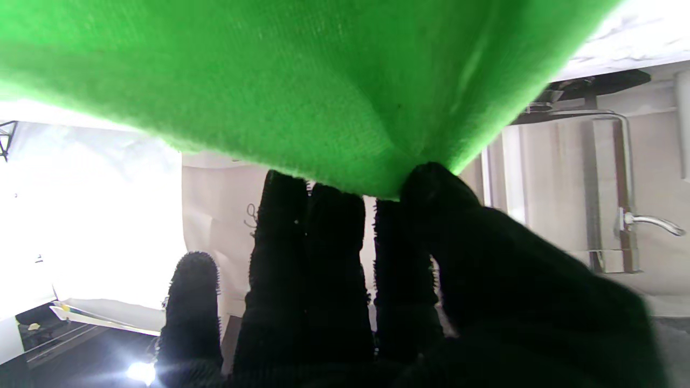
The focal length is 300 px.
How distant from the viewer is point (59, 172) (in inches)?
88.43

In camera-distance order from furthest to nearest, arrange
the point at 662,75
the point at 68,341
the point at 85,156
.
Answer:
the point at 68,341, the point at 85,156, the point at 662,75

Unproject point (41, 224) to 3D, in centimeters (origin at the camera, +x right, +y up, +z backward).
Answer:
(-239.1, -21.6, -234.3)

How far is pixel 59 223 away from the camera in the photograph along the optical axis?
7.449 feet

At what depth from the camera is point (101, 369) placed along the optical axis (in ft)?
12.15

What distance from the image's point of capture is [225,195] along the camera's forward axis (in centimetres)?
54.7

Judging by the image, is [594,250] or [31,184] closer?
[594,250]

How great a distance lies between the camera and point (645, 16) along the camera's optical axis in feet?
0.69

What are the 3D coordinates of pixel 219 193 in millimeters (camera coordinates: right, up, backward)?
(-218, 9, -550)

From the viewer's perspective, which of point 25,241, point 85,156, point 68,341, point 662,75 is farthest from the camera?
point 68,341

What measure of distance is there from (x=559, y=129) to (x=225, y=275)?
0.60m

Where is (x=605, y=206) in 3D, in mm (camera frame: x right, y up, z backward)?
(388, -12, -420)

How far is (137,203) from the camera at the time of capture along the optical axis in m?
2.00

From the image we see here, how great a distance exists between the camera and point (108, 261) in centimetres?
211.3

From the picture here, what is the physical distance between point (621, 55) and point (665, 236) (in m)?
0.27

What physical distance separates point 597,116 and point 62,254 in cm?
318.1

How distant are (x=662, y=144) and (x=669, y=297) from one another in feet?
0.69

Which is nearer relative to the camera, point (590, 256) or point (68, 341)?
point (590, 256)

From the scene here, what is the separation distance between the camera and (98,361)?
3.72 metres

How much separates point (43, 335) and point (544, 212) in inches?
251.27

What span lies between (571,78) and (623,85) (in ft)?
0.28

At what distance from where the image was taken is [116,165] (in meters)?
2.04
